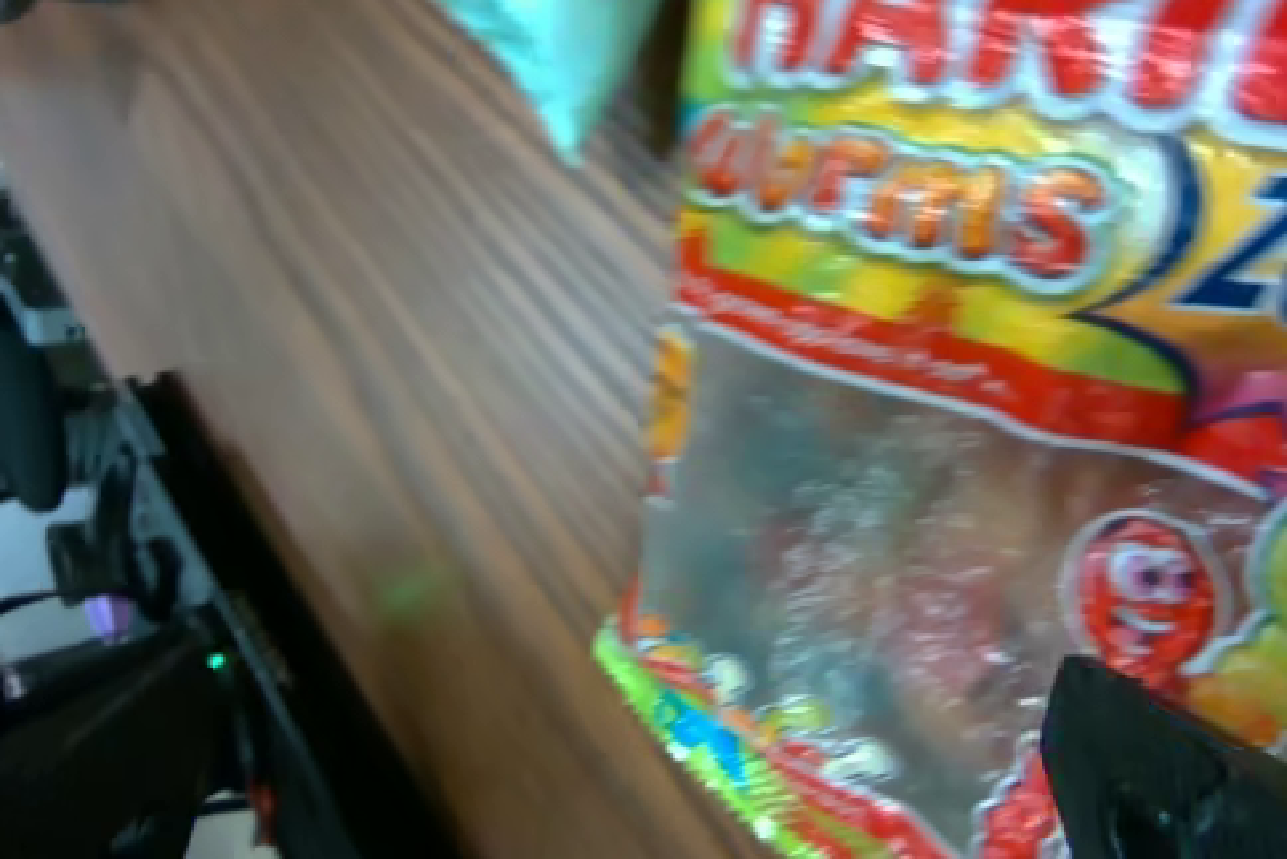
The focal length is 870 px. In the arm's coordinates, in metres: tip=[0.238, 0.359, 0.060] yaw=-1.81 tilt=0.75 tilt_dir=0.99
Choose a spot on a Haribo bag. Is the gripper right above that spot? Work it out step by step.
Haribo bag: pixel (1072, 394)
Spot straight below the gripper: (830, 569)
Offset right in the picture ≈ 0.031 m
Offset up in the picture ≈ 0.032 m
Picture right, in the arm's axes = (cos(yaw), sin(yaw)) = (cos(-1.81), sin(-1.81)) = (-0.237, -0.972)
Picture up, in the arm's axes = (-sin(yaw), cos(yaw)) = (0.972, -0.237)
Move = offset right × picture right + offset up × picture up = 0.031 × (-0.237, -0.972) + 0.032 × (0.972, -0.237) = (0.024, -0.038) m
New position = tip + move = (0.238, 0.359) + (0.024, -0.038) = (0.262, 0.321) m
Length of the move = √(0.024² + (-0.038)²) = 0.045 m
Lined up (within 0.02 m)? 0.045 ≥ 0.02, so no
